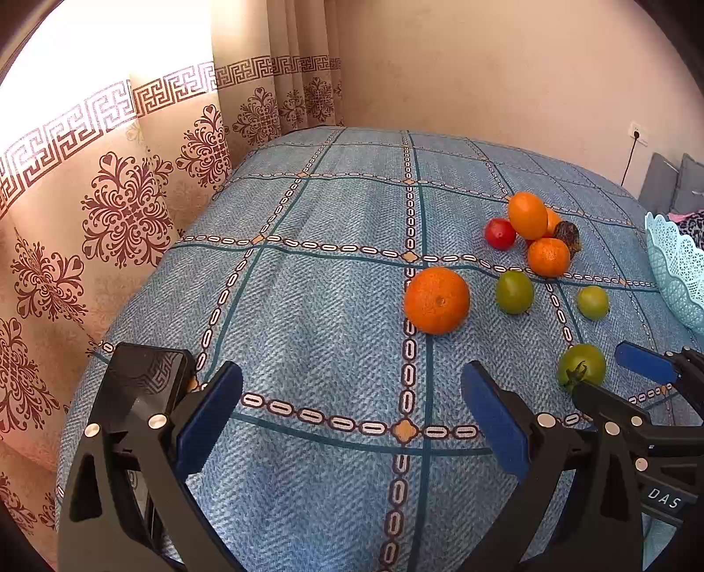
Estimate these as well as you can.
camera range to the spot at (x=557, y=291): 18 cm
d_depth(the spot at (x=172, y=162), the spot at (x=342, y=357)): 16 cm
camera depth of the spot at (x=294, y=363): 15 cm
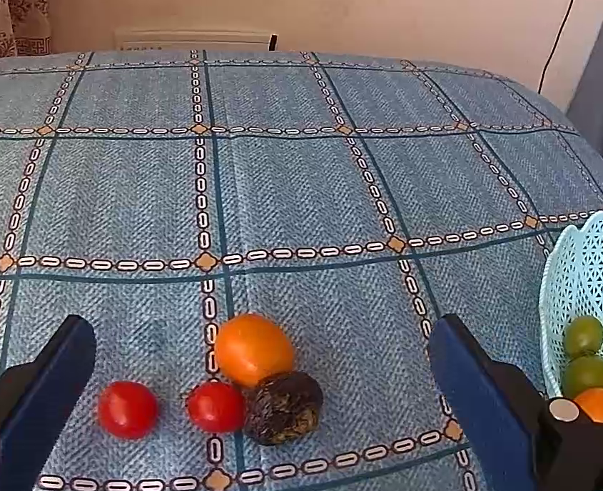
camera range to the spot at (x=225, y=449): 20 cm
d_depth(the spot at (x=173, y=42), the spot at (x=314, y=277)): 73 cm
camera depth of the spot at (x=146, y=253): 26 cm
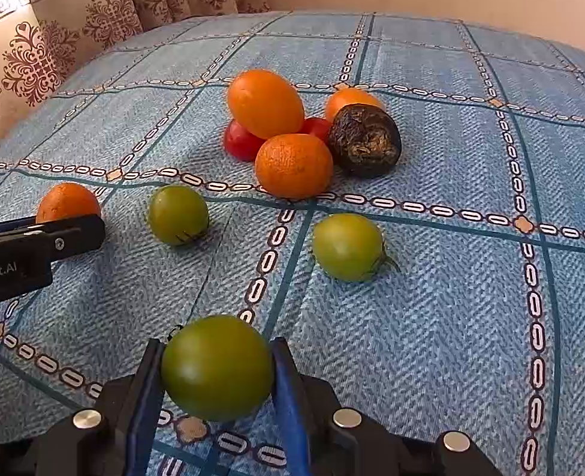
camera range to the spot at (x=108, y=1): 48 cm
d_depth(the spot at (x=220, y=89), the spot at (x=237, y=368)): 19 cm
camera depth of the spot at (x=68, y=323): 15 cm
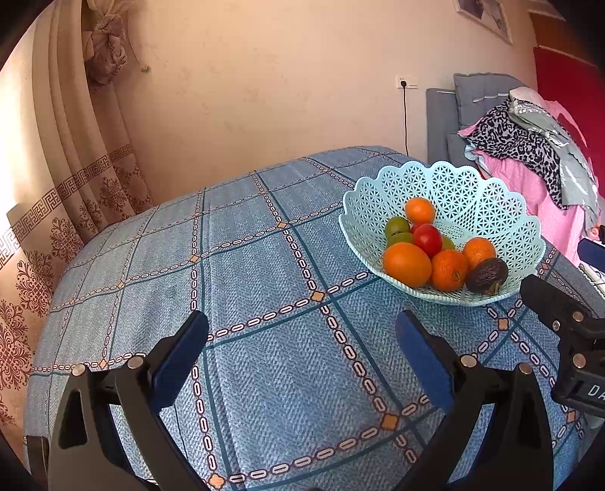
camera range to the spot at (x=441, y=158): 127 cm
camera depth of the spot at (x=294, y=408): 14 cm
